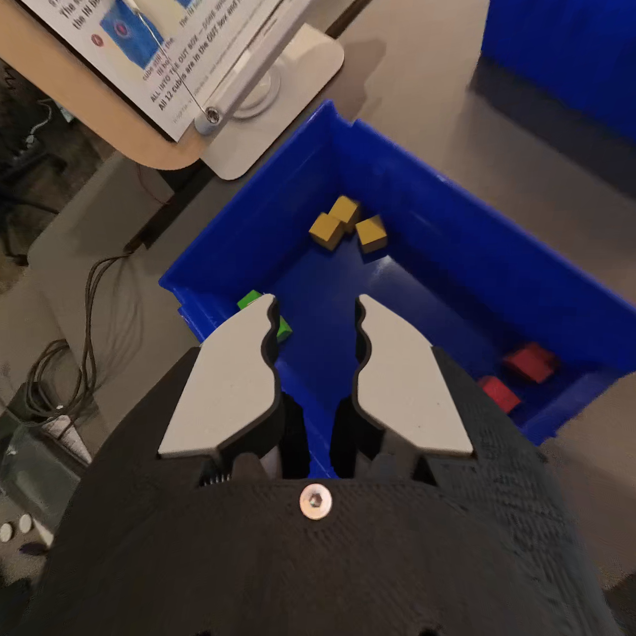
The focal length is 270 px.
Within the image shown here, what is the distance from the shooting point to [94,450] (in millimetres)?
393

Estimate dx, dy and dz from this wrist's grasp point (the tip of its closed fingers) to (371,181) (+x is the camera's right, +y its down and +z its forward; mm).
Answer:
(50, -116, 102)

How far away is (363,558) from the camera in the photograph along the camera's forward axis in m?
0.043

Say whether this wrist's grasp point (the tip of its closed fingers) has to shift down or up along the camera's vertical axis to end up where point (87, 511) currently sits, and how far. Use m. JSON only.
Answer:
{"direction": "down", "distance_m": 0.047}

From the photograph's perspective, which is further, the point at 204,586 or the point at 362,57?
the point at 362,57

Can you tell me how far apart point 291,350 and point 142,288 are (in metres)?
0.241

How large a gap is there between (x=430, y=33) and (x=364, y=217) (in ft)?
0.768

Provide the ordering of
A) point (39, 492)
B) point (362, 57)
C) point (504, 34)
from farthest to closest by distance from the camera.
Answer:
point (39, 492)
point (362, 57)
point (504, 34)

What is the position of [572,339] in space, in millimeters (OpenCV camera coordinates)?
(180, 15, 188)

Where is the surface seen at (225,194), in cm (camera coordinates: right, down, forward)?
(-12.5, -16.6, 35.9)

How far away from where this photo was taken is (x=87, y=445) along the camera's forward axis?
0.399m

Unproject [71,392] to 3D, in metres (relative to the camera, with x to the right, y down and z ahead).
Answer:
(-0.385, 0.115, 0.416)

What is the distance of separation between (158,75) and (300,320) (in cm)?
24.5

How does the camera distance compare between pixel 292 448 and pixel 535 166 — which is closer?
pixel 292 448

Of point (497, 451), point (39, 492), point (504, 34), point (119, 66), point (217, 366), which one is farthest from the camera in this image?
point (39, 492)

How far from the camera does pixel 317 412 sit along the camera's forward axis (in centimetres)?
26.6

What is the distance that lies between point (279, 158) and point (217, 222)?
7.5cm

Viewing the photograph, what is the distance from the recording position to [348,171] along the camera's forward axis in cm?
26.4

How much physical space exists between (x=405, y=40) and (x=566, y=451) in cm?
46.5

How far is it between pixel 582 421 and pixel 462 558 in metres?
0.271

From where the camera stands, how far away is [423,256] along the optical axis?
0.888 ft

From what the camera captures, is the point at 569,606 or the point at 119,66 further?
the point at 119,66

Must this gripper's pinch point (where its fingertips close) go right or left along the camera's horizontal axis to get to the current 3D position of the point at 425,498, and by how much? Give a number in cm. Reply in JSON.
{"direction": "right", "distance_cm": 2.1}

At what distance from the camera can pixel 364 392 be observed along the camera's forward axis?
0.249ft

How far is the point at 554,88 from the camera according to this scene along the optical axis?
258mm

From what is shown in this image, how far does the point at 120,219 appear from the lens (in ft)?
1.329

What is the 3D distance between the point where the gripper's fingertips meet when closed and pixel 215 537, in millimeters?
110
